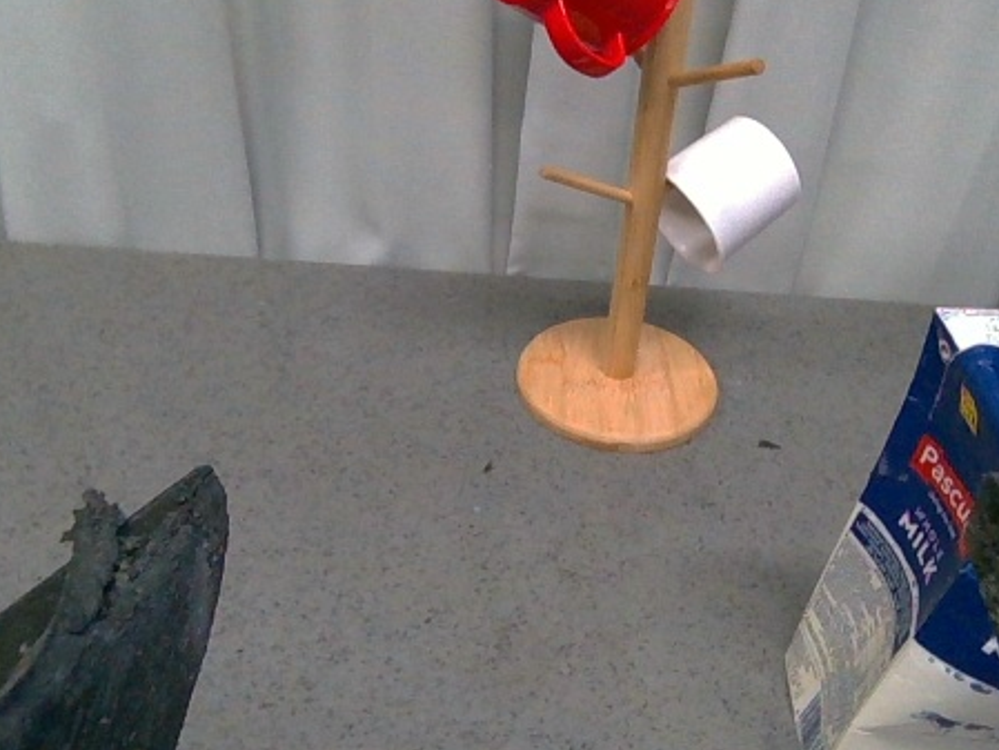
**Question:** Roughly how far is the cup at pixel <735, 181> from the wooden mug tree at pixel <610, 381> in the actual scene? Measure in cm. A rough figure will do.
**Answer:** 15 cm

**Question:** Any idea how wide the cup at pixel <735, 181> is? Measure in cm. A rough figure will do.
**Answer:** 9 cm

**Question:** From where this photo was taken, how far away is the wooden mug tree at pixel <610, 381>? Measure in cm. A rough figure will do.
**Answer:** 58 cm

